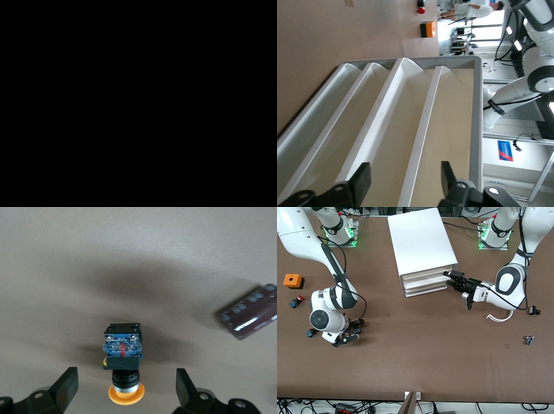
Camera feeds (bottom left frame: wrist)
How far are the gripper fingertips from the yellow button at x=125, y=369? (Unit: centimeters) about 0.4cm
